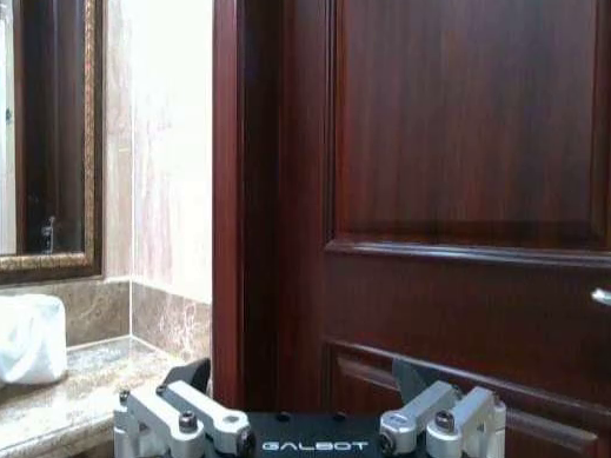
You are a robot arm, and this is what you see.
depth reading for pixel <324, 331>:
29 in
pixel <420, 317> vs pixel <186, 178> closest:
Pixel <420, 317>
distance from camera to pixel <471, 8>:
22 in
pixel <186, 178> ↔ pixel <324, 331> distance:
16 in
